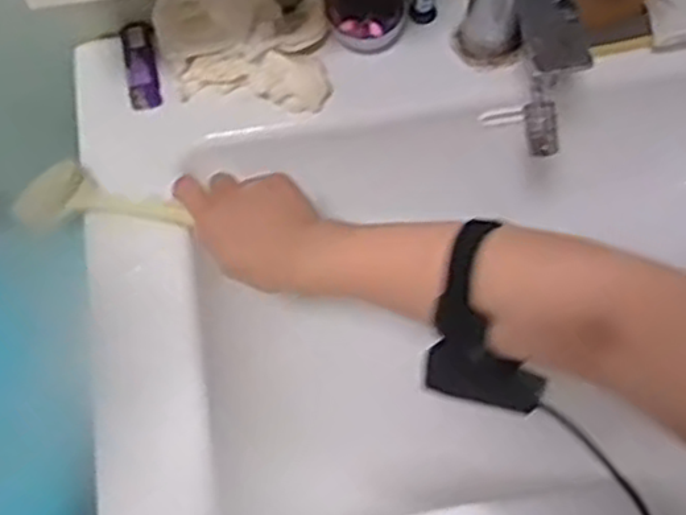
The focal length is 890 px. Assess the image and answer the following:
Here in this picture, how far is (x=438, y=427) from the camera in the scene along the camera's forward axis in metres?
0.720

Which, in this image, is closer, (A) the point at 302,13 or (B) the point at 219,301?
(B) the point at 219,301

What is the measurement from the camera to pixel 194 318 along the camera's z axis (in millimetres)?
650

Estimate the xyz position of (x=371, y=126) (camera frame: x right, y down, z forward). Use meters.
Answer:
(0.026, -0.113, 0.766)

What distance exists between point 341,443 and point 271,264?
0.579 feet

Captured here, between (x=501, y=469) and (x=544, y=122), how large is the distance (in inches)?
11.00

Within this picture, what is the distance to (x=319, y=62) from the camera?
74.9 centimetres

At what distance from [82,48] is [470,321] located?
1.463 ft

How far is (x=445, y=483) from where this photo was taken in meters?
0.703

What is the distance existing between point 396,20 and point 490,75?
0.090 m

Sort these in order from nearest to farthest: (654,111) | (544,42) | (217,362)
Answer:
1. (544,42)
2. (217,362)
3. (654,111)

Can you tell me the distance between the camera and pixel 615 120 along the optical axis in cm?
74.6

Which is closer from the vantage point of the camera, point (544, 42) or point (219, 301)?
point (544, 42)

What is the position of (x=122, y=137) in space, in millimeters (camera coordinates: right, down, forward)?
(-187, -102, 769)

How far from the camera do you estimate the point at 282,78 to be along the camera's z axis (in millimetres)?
703

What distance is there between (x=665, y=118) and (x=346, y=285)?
33.9 cm

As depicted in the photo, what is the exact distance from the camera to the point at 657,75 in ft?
2.386

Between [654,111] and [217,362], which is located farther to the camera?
[654,111]

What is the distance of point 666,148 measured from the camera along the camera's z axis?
0.738 meters

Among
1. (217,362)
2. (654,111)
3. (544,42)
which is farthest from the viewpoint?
(654,111)

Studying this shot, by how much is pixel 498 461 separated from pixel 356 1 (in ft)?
1.276

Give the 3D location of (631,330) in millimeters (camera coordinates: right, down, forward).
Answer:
(129, 33, 391)

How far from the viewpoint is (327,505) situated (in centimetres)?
65.6
